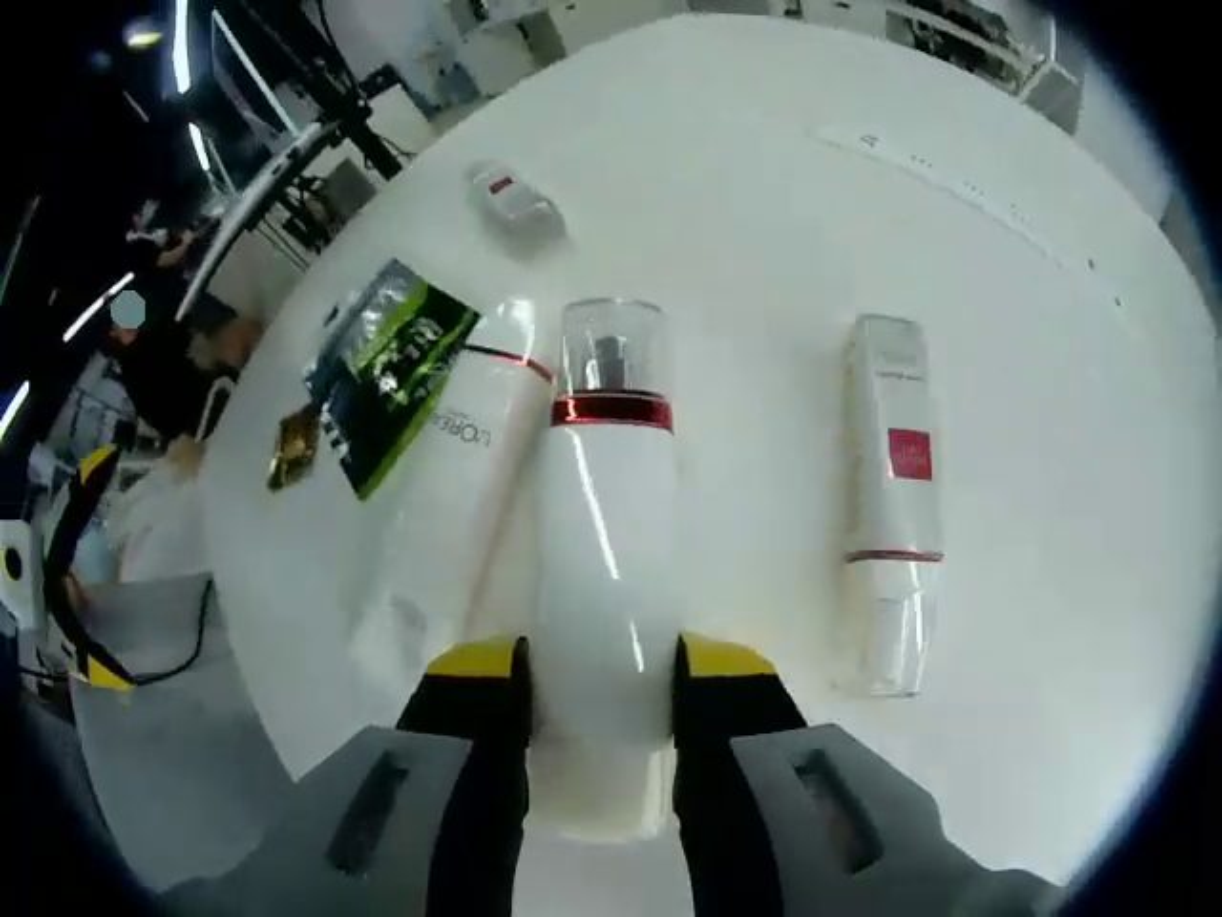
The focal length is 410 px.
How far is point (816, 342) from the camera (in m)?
0.14
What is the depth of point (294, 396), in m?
0.26
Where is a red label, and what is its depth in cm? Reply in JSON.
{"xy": [909, 447], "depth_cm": 9.3}
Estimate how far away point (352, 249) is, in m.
0.31
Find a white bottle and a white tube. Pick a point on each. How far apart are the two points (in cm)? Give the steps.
White bottle: at (604, 639), depth: about 9.3 cm
White tube: at (451, 482), depth: about 14.7 cm
Gap across the image: about 6.8 cm
Depth gap = 14.7 - 9.3 = 5.4 cm
Total distance = sqrt(gap across the image^2 + depth gap^2) = sqrt(6.8^2 + 5.4^2) = 8.7 cm
